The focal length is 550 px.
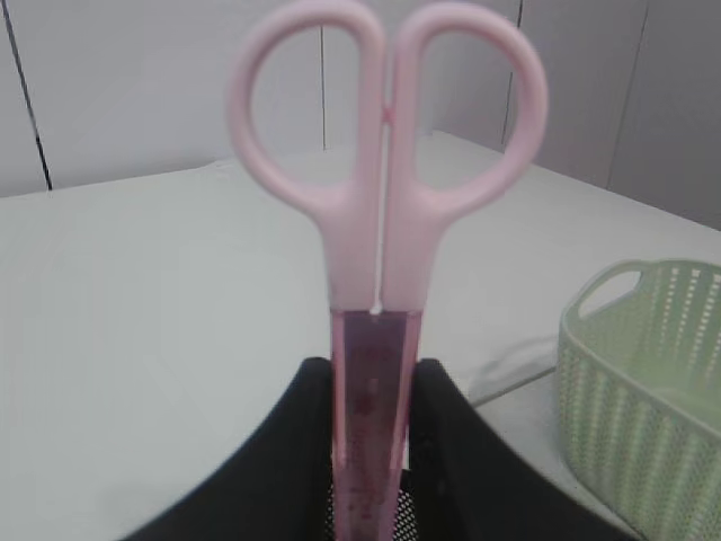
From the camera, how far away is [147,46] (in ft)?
2.280

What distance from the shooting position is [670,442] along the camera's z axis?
0.764ft

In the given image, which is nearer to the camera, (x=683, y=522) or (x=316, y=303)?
(x=683, y=522)

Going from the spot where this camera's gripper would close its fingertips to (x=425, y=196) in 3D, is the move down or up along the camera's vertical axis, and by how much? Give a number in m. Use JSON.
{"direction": "up", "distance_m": 0.045}

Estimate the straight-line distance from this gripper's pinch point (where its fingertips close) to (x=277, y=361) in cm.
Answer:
28.1

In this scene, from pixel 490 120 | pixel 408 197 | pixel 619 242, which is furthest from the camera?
pixel 490 120

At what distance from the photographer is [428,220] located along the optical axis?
95mm

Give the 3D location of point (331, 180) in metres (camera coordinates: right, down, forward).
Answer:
(-0.038, -0.094, 0.730)

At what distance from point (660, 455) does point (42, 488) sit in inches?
11.92

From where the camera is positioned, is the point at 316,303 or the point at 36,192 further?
the point at 36,192

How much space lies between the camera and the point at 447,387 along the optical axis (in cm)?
10.3

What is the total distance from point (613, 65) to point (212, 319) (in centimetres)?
100.5

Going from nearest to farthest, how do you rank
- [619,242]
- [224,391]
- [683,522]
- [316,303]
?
[683,522] < [224,391] < [316,303] < [619,242]

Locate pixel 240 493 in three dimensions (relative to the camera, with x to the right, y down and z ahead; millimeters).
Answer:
(-15, 31, 71)

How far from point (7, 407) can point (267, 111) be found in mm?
553

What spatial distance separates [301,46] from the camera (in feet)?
2.592

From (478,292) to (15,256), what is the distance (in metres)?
0.430

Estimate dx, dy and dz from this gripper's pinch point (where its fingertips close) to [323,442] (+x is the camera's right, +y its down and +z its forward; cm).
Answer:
(-0.9, -0.2, -2.3)

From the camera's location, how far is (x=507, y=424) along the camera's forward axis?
342 millimetres

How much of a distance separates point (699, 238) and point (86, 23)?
72.3 centimetres

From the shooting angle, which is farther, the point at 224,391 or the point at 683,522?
the point at 224,391

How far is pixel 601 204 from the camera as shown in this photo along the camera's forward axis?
0.669 meters

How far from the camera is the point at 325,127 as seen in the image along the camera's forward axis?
861mm

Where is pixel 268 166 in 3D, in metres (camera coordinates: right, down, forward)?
(-0.016, -0.015, 0.094)

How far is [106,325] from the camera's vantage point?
0.429 m

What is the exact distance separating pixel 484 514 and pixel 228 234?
1.745 ft

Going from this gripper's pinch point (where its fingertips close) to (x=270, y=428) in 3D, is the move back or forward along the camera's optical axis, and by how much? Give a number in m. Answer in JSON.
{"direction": "back", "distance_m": 0.032}
